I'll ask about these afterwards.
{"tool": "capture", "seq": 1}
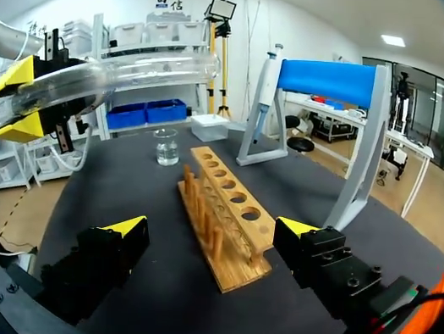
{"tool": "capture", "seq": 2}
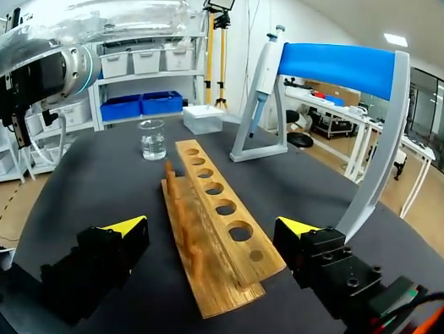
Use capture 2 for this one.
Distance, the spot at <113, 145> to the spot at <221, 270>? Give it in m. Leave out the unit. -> 0.47
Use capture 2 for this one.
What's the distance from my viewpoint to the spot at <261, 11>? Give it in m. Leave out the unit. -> 1.94
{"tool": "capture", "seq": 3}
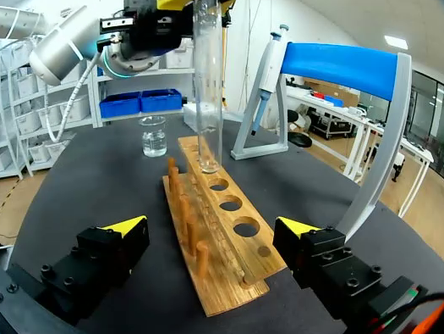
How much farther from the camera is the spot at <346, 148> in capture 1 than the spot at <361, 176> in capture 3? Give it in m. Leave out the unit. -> 0.93
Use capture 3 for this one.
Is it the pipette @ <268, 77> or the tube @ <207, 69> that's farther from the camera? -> pipette
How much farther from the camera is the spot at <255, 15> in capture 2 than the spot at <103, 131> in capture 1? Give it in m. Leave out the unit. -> 0.40
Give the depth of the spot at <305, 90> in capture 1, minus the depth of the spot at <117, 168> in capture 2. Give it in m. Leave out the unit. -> -0.08
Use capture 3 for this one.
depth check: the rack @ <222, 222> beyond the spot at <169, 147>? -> no
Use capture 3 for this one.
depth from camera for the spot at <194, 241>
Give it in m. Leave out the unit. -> 0.16
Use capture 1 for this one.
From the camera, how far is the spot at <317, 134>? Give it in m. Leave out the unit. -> 3.07
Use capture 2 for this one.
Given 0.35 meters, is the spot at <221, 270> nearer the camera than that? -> yes
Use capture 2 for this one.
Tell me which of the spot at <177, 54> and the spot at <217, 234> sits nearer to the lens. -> spot at <217, 234>
